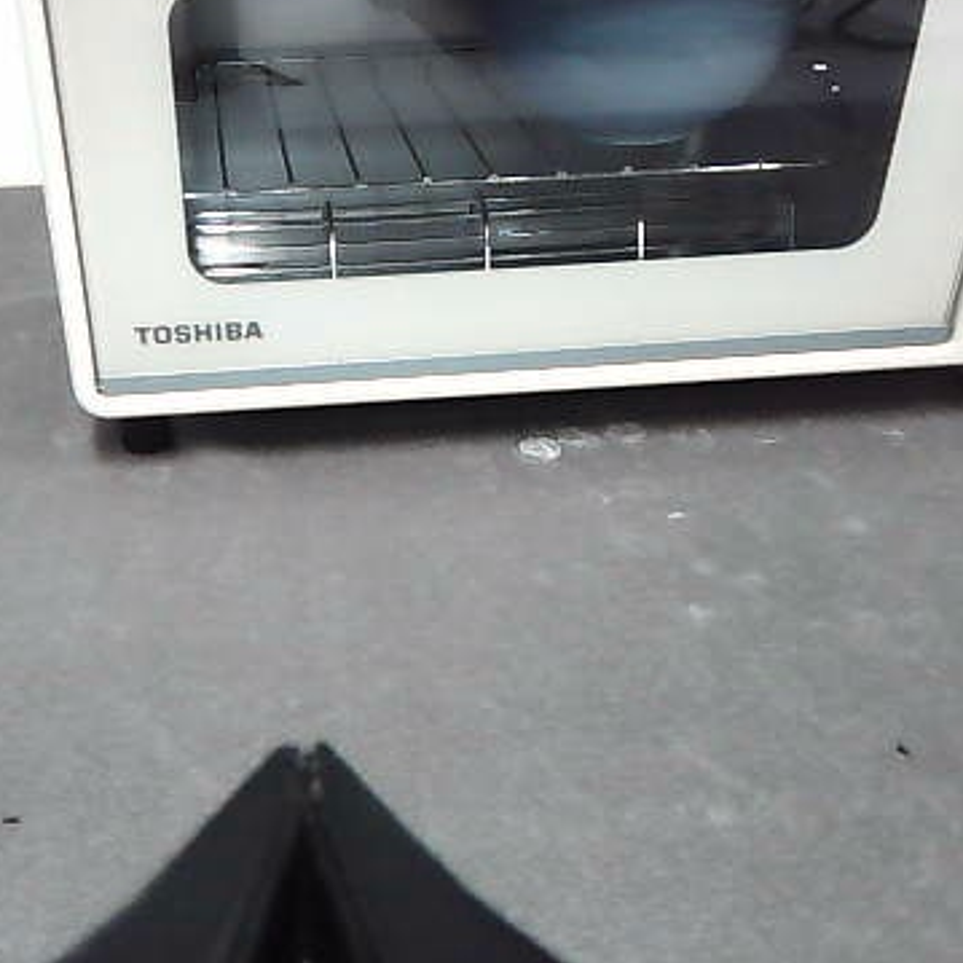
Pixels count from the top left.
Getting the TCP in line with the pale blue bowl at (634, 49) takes 96 mm to the right and 80 mm up.
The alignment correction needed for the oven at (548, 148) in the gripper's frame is 75 mm to the right and 52 mm up.
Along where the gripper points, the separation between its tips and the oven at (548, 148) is 288 mm.
